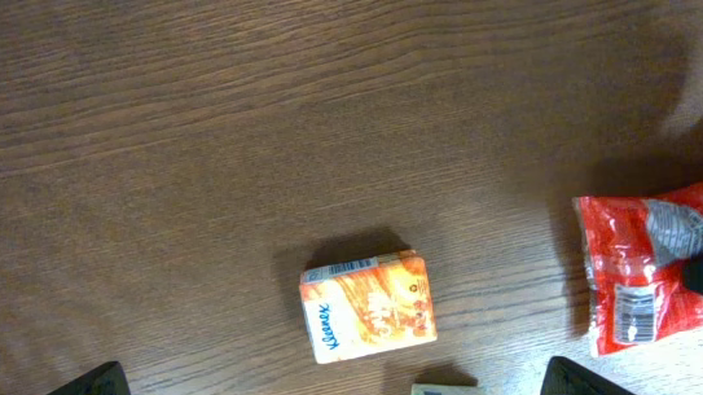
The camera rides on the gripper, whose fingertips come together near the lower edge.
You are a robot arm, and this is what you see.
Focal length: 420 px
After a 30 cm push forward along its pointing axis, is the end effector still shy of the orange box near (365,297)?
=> no
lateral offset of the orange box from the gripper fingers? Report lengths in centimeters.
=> Approximately 1.7 cm right.
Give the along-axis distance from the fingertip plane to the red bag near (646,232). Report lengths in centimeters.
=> 14.3 cm in the pointing direction.
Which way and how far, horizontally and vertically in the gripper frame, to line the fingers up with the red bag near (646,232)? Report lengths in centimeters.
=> You'd move 17.6 cm right and 3.2 cm down.
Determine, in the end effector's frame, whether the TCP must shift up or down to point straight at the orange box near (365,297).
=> Shift down.
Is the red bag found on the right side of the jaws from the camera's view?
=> yes
